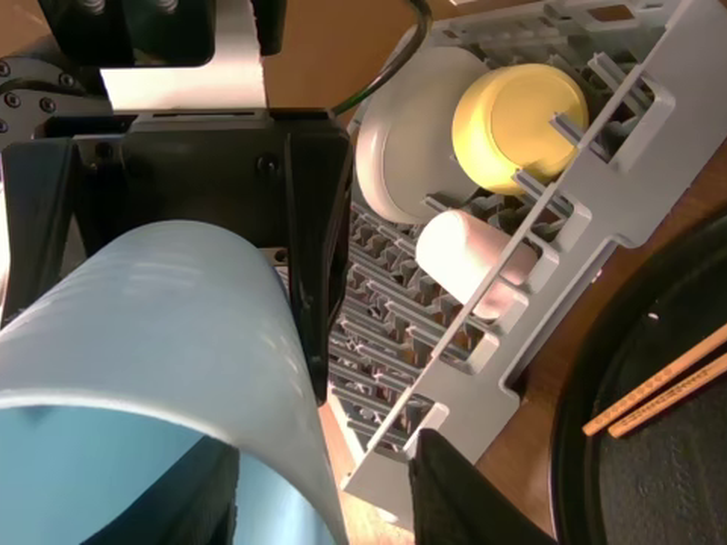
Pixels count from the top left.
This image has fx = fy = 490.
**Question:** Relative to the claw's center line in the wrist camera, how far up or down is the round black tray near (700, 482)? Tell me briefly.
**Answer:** A correction of 0.164 meters down.

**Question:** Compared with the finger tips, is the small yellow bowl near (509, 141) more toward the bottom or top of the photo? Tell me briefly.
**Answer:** The small yellow bowl near (509, 141) is closer to the top edge than the finger tips.

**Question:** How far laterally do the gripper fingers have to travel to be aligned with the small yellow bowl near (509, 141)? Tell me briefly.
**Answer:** About 0.158 meters to the right.

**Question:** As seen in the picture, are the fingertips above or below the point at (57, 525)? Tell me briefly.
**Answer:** The fingertips appear above the point at (57, 525) in the picture.

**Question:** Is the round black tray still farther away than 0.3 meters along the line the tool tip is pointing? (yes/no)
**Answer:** no

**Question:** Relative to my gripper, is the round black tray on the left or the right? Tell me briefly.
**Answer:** Looks like right.

